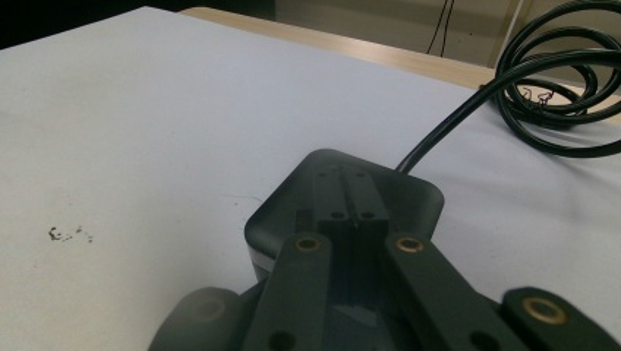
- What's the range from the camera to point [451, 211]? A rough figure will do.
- 7in.
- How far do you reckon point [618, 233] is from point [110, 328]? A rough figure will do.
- 10in.
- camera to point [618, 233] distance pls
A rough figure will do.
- 7in.
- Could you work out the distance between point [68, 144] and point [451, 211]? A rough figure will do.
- 11in.
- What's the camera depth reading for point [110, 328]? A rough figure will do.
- 6in.
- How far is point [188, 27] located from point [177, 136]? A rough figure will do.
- 10in.
